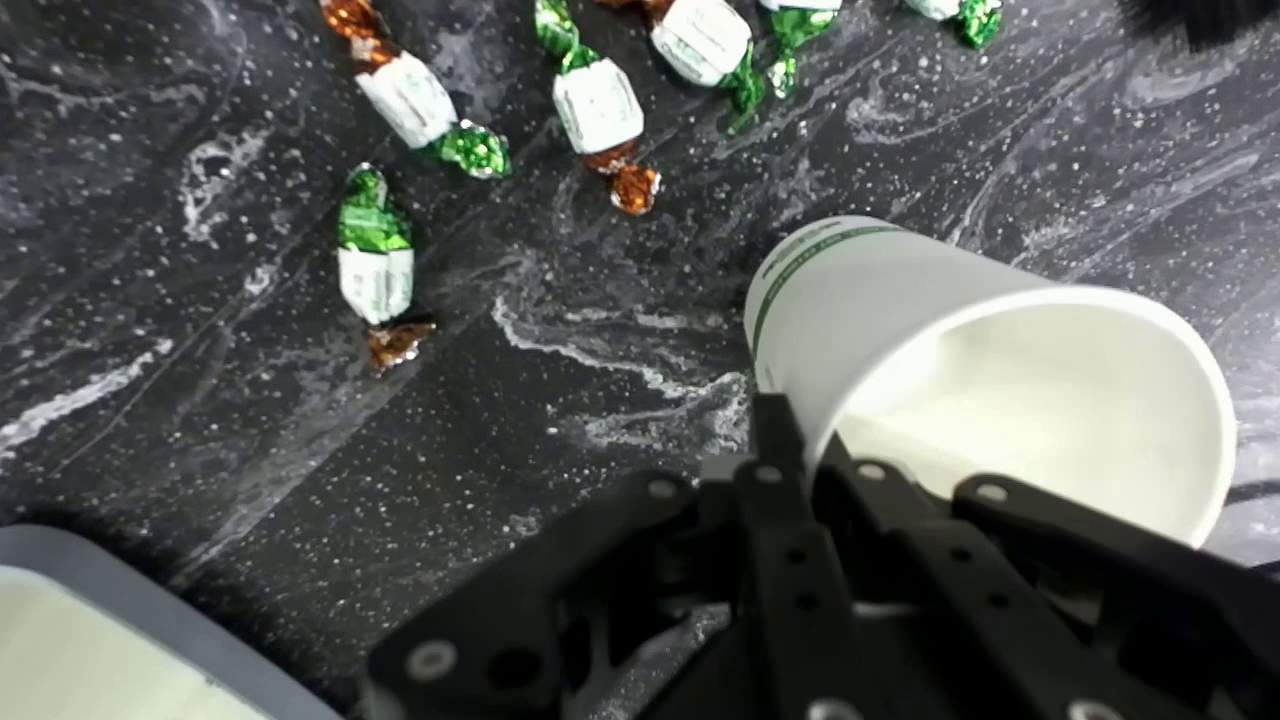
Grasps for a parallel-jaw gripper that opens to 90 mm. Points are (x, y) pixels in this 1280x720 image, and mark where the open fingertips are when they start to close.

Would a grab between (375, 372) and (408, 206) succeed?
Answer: No

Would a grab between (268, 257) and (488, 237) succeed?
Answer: Yes

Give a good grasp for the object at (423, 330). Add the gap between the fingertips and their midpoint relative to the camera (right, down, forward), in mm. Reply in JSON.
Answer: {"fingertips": [[312, 280], [459, 271]], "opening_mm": 43, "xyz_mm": [-78, -26, 221]}

